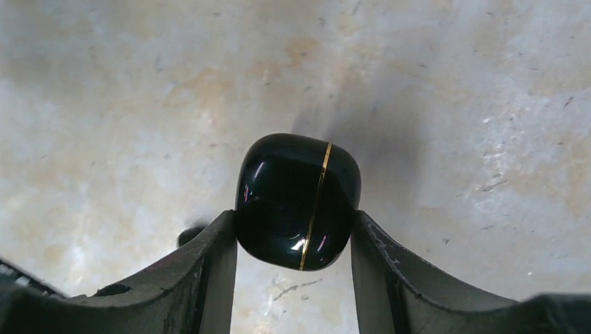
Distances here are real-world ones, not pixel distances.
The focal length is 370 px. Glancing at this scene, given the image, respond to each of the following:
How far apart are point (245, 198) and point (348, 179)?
3.7 cm

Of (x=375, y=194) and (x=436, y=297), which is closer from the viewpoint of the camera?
(x=436, y=297)

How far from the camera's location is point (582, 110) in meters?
0.130

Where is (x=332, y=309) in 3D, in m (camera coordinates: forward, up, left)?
(0.188, -0.074, -0.019)

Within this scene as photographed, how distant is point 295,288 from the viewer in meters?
0.192

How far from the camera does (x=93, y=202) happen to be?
8.66 inches

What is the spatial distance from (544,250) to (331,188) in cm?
9.9

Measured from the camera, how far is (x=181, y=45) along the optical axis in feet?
0.569

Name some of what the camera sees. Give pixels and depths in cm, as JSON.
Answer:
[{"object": "charging case", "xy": [295, 191], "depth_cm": 12.5}]

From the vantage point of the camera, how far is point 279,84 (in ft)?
0.538

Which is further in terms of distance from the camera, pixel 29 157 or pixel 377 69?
pixel 29 157

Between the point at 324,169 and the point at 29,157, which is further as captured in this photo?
the point at 29,157

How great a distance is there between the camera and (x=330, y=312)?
0.620 ft

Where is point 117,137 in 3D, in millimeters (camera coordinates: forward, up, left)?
(200, 16, 96)

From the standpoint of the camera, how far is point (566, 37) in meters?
0.126

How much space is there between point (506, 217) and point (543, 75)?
2.27 inches

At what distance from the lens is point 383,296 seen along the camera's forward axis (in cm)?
8.9

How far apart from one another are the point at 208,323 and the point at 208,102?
113 millimetres
